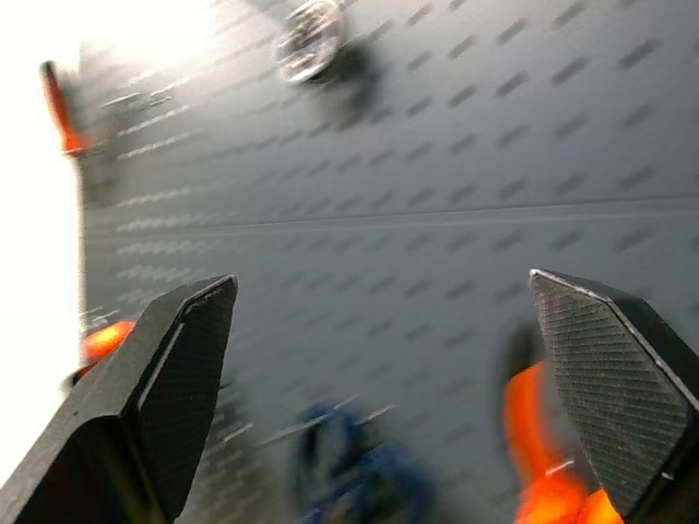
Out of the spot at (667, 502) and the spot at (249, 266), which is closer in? The spot at (667, 502)
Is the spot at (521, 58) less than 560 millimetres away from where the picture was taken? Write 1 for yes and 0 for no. 1
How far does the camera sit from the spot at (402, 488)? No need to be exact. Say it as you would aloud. Two hundred eighty-one millimetres
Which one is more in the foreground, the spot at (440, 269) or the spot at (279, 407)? The spot at (440, 269)
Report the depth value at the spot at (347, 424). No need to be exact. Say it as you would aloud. Three hundred eleven millimetres
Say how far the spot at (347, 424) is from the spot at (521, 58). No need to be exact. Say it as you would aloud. Two hundred fifty-nine millimetres
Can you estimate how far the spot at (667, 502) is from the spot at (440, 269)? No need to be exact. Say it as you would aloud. Two hundred two millimetres
